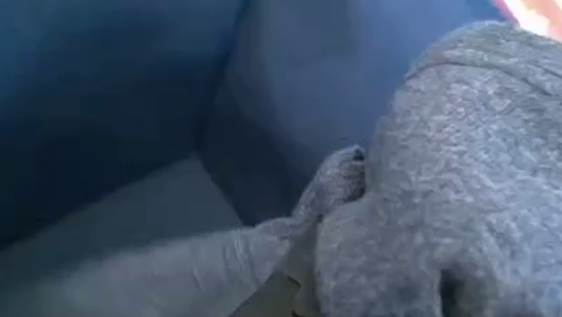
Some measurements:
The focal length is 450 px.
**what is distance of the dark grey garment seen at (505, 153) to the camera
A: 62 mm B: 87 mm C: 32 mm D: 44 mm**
B

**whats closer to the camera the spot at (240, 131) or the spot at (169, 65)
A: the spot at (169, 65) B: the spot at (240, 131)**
A

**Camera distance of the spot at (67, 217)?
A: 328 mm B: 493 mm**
A

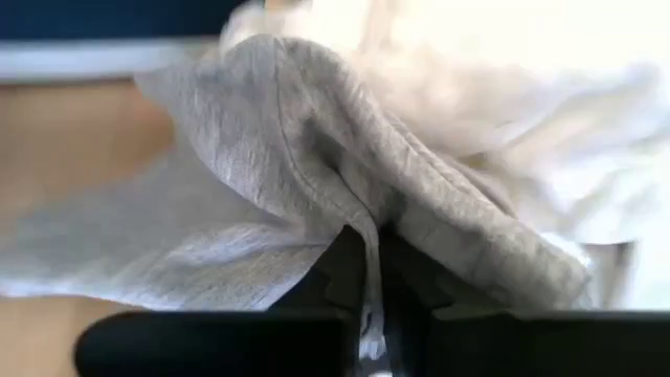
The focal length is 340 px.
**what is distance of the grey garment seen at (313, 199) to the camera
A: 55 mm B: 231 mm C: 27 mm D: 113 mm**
D

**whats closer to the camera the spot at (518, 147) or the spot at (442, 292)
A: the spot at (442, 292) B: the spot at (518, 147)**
A

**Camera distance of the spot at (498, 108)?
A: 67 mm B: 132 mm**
B

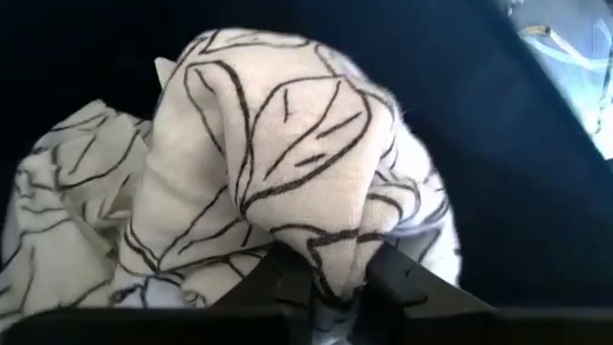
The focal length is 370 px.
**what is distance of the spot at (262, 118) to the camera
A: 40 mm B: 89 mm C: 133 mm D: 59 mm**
B

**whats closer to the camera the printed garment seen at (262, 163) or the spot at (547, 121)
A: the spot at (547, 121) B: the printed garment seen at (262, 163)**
B

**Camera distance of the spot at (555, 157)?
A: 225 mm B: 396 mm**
A

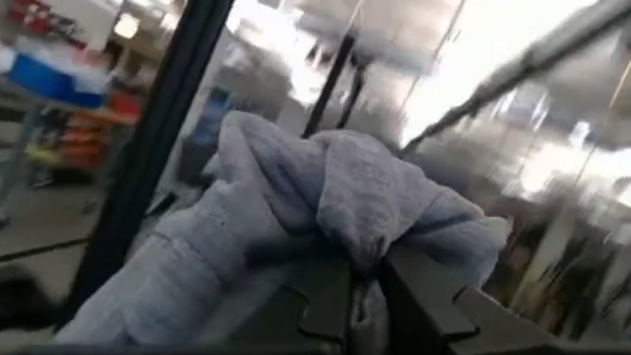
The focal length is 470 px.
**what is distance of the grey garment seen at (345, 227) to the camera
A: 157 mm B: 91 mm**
B

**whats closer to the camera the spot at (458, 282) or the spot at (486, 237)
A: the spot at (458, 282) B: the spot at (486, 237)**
A

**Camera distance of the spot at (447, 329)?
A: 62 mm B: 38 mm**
A

